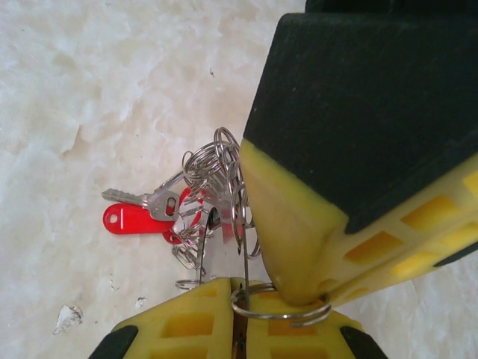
Which way is the silver key at pixel (142, 200) from the fingertips, left or right, and how far? Tell me briefly.
About 68 mm left, I think.
Relative to my fingertips, how far to the side is the red tag at pixel (134, 221)? Tell me briefly.
Looks like 71 mm left.
